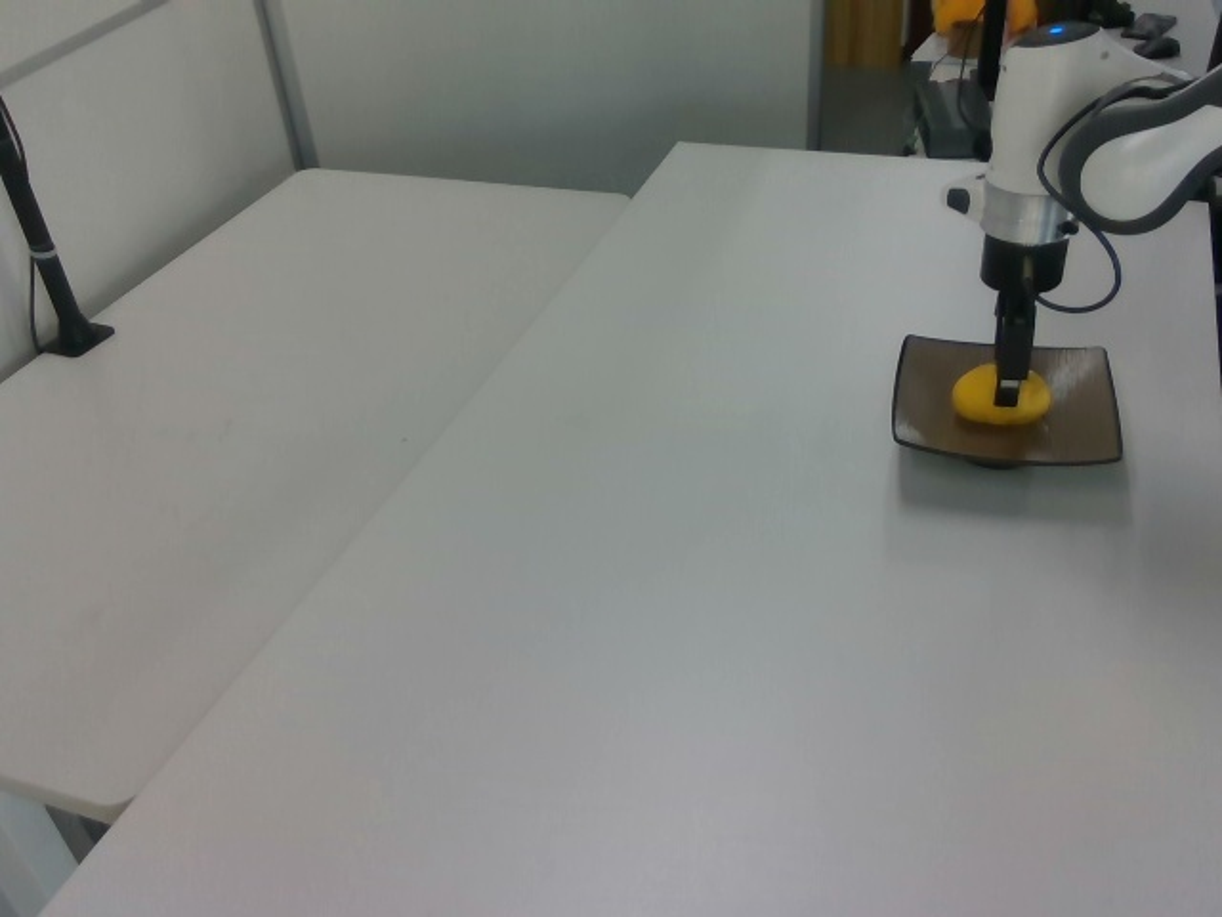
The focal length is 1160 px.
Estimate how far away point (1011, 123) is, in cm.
100.3
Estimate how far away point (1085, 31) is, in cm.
96.3
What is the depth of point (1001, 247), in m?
1.078
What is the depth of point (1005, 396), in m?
1.131
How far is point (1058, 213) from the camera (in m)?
1.033
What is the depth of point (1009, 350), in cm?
108.6
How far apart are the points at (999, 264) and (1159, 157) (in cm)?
21.5
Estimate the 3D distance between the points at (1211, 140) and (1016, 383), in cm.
30.8
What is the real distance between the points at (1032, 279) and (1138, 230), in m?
0.154
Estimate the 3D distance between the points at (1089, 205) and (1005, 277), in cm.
16.7
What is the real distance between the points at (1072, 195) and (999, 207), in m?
0.116
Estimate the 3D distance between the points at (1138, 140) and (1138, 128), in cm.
0.9
